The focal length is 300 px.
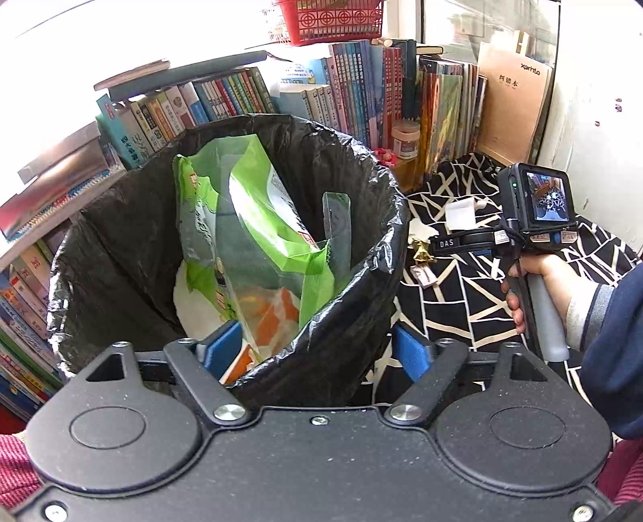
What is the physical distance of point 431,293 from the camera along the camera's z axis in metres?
0.423

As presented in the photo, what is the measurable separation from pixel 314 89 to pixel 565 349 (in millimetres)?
432

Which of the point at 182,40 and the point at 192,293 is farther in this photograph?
the point at 182,40

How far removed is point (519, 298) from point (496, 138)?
50.9 centimetres

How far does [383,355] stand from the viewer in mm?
351

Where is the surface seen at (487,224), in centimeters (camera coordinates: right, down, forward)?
(33.2, -6.4, 52.0)

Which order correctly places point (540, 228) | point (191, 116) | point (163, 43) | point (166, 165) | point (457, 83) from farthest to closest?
point (457, 83), point (163, 43), point (191, 116), point (166, 165), point (540, 228)

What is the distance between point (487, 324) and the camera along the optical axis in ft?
1.221

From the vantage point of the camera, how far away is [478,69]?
51.2 centimetres

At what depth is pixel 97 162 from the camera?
25.8cm

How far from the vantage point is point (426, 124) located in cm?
53.5

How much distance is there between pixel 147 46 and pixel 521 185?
23.87 inches

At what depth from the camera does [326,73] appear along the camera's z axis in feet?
1.241

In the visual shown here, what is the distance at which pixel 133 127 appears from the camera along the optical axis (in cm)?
28.8

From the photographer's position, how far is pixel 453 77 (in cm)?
48.5

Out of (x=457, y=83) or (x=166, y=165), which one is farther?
(x=457, y=83)

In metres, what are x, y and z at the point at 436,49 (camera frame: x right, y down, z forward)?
(0.260, -0.452, 0.506)

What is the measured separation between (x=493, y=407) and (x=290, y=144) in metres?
0.310

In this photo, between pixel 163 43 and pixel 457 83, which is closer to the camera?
pixel 163 43

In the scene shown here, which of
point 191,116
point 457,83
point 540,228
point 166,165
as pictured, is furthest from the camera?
point 457,83

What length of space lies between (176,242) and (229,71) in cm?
23.7

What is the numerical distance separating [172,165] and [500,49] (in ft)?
2.233

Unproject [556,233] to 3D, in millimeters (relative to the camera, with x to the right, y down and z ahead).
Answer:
(224, -22, 218)
